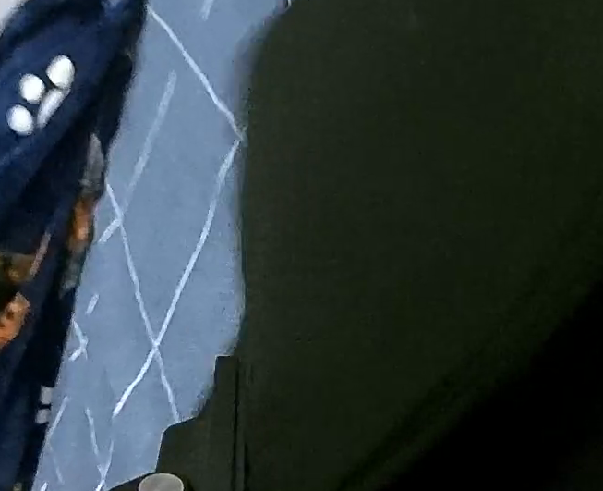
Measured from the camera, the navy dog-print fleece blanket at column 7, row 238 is 39.1cm away.
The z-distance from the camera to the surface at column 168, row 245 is 28.4cm.
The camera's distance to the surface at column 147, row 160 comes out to 33.6cm.
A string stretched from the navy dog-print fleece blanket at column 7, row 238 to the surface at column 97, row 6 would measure 20.0cm.
